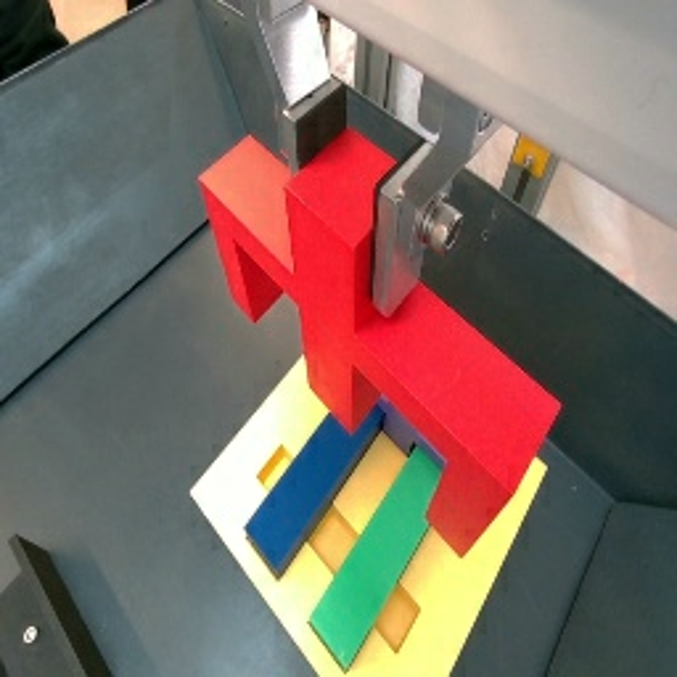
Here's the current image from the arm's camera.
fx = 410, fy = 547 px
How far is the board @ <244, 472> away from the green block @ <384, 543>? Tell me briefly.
Close to 13.4 centimetres.
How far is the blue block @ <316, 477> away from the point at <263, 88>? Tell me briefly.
Close to 37.0 centimetres.
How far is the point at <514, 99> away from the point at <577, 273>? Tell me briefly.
Close to 30.6 centimetres.
